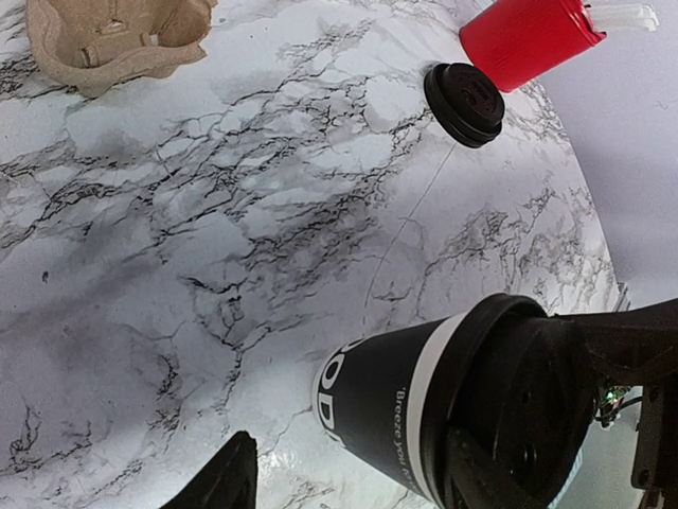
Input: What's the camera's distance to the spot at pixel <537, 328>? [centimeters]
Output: 9.9 cm
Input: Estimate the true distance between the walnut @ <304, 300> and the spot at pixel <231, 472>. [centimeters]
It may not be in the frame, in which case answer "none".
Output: none
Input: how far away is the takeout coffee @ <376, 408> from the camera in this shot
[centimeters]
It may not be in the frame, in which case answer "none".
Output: 11.9 cm
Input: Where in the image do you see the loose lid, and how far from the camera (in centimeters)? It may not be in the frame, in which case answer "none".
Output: <464, 103>, 28.1 cm
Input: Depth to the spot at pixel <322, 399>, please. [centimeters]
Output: 16.1 cm
